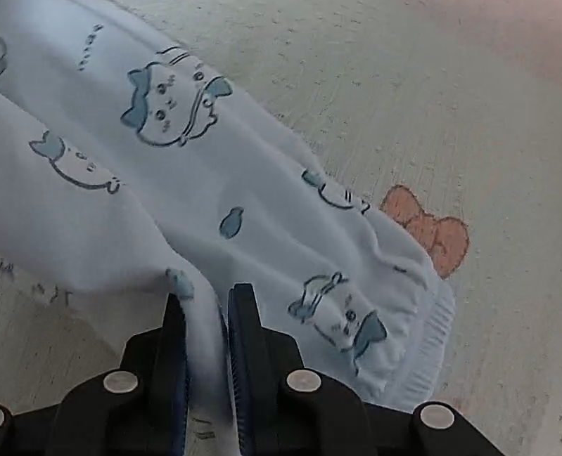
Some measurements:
- How far back from the lens is the surface at 164,69 (inches)? No need to be exact.
= 6
- The surface at 122,149 is how far from the camera (inches)? No need to be exact.
= 5
- How far away from the viewer does the surface at 136,62 sit (inches)? No need to be exact.
= 6
- If I drew a straight line from the surface at 164,69 to the surface at 420,282, how long would it be (inches)? No need to be exact.
= 5
